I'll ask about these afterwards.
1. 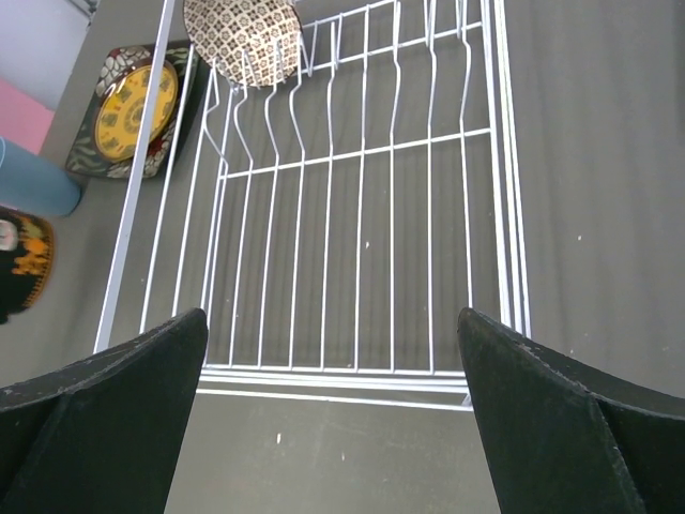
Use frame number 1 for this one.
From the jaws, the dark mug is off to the left as seen in the photo.
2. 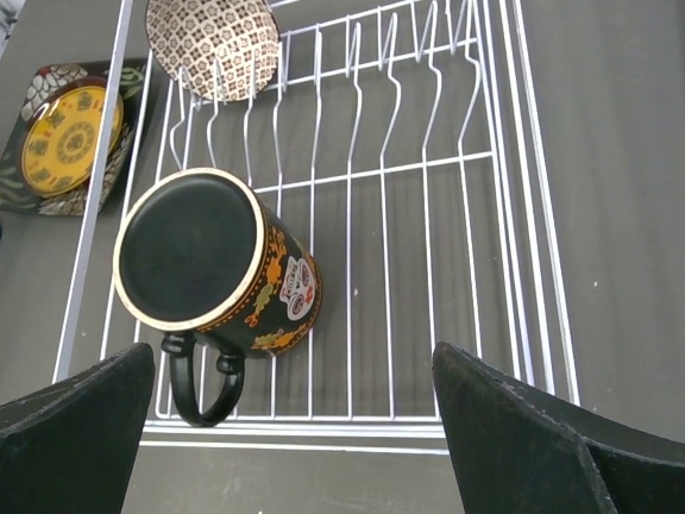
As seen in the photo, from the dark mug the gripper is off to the right.
